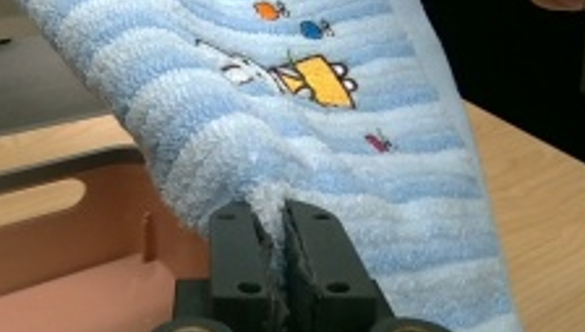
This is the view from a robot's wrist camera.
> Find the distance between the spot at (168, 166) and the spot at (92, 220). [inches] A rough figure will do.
The distance is about 10 in.
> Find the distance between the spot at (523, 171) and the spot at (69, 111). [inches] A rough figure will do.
The distance is about 57 in.
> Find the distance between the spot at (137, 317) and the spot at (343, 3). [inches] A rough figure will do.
The distance is about 9 in.
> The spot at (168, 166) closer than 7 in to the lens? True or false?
true
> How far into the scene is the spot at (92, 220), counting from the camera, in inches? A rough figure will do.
The spot at (92, 220) sits about 14 in away.
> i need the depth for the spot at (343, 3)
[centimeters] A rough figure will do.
21 cm from the camera.
